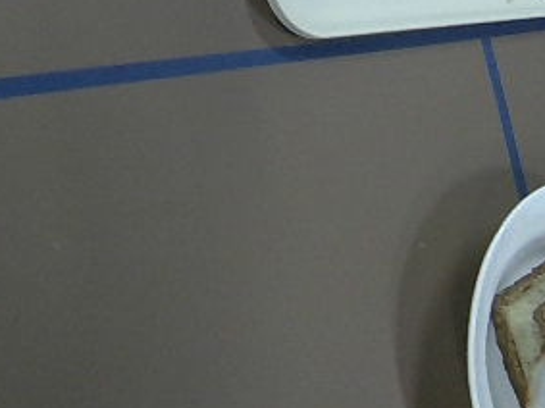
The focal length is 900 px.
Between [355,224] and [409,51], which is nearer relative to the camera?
[355,224]

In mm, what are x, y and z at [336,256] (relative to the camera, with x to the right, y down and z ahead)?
(35, 29, 513)

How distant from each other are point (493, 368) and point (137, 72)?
285 millimetres

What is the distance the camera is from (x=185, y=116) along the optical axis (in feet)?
1.513

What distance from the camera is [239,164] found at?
0.479 m

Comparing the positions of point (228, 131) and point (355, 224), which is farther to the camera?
point (355, 224)

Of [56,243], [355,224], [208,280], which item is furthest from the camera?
[355,224]

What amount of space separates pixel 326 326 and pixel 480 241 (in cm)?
13.9

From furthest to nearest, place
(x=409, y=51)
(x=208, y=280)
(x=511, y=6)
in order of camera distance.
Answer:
(x=511, y=6) → (x=409, y=51) → (x=208, y=280)

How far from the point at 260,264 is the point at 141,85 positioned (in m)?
0.115

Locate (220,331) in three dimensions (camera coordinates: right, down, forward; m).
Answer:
(-0.027, 0.064, 0.461)

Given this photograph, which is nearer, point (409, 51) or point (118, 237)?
point (118, 237)

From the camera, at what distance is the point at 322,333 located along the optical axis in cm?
50.1

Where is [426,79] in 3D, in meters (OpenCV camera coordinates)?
(0.097, -0.079, 0.575)

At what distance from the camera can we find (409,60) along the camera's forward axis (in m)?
0.568

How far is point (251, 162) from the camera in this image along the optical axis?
1.586 ft

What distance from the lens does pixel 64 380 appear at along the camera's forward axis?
407mm

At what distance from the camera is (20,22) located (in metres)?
0.409

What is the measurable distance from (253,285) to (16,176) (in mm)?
141

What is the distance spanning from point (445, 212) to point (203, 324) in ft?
0.626

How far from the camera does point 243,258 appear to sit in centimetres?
47.4

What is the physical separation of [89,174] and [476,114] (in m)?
0.286

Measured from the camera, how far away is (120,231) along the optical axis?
0.431 metres
